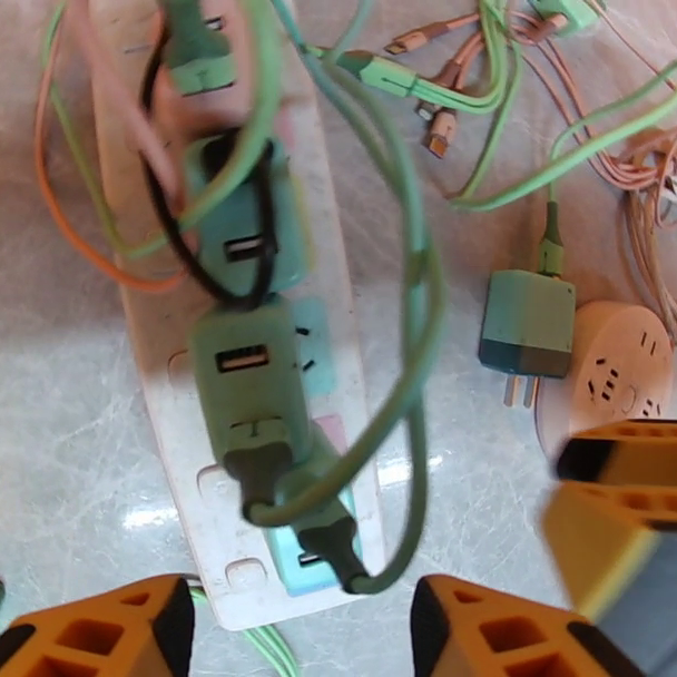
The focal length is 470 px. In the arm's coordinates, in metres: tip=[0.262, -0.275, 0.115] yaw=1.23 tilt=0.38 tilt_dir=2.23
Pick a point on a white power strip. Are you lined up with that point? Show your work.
White power strip: pixel (243, 586)
Going straight down, the gripper lands at: (245, 432)
Offset right in the image ≈ -0.007 m
Offset up in the image ≈ -0.056 m
Image right, in the arm's axes = (cos(yaw), sin(yaw)) = (cos(1.23), sin(1.23)) = (0.334, 0.942)
Image up, in the arm's axes = (-sin(yaw), cos(yaw)) = (-0.942, 0.334)
Move = offset right × image right + offset up × image up = -0.007 × (0.334, 0.942) + (-0.056) × (-0.942, 0.334) = (0.050, -0.025) m
Goal = tip + move = (0.262, -0.275) + (0.050, -0.025) = (0.312, -0.300) m
Distance to move = √(0.050² + (-0.025)²) = 0.056 m
Lined up (within 0.02 m)? 0.056 ≥ 0.02, so no
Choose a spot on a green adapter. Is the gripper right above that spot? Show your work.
Green adapter: pixel (246, 370)
Going straight down, the gripper lands at: (245, 432)
Offset right in the image ≈ -0.008 m
Offset up in the image ≈ 0.041 m
Image right, in the arm's axes = (cos(yaw), sin(yaw)) = (cos(1.23), sin(1.23)) = (0.334, 0.942)
Image up, in the arm's axes = (-sin(yaw), cos(yaw)) = (-0.942, 0.334)
Move = offset right × image right + offset up × image up = -0.008 × (0.334, 0.942) + 0.041 × (-0.942, 0.334) = (-0.041, 0.006) m
Goal = tip + move = (0.262, -0.275) + (-0.041, 0.006) = (0.221, -0.269) m
Distance to move = √((-0.041)² + 0.006²) = 0.041 m
Lined up (within 0.02 m)? 0.041 ≥ 0.02, so no
